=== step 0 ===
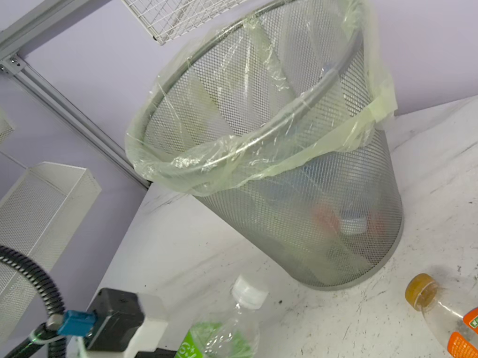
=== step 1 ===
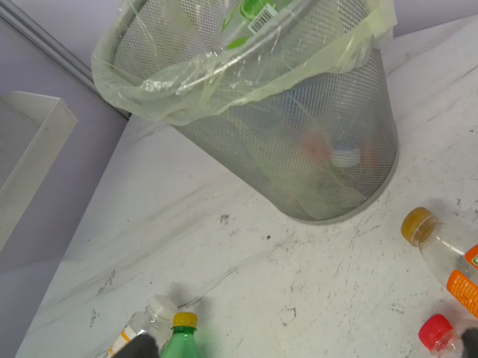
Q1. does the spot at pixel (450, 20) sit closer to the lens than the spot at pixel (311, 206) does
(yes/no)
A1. No

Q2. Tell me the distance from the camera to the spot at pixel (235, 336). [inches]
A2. 17.1

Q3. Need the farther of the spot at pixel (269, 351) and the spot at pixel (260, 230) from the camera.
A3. spot at pixel (260, 230)

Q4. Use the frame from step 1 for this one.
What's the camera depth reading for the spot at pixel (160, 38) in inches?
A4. 15.2

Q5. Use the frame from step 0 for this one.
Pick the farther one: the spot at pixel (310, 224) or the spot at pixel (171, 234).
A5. spot at pixel (171, 234)

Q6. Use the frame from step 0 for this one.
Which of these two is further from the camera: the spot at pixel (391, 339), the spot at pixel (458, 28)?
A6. spot at pixel (458, 28)

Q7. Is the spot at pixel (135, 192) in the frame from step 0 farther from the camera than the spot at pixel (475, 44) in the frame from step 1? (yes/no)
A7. Yes

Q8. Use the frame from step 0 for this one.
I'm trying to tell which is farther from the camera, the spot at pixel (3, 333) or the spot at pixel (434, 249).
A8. spot at pixel (3, 333)

